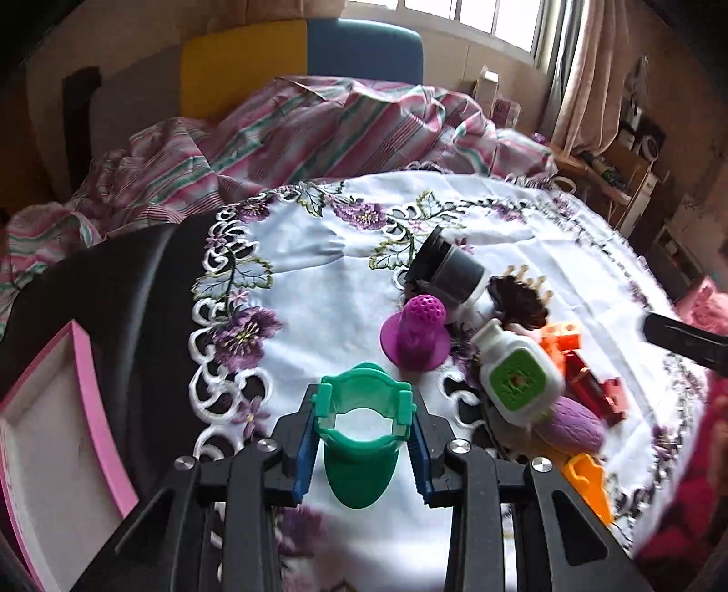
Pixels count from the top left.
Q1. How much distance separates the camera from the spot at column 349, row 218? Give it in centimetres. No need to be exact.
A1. Around 31 cm

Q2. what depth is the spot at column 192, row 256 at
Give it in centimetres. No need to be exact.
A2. Around 26 cm

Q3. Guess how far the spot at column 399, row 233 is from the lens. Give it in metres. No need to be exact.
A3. Around 0.31 m

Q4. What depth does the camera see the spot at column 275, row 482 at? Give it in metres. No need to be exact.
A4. Around 0.07 m

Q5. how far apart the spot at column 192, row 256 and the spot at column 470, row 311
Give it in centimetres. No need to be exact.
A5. Around 29 cm

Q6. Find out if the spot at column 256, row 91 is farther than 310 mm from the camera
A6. Yes

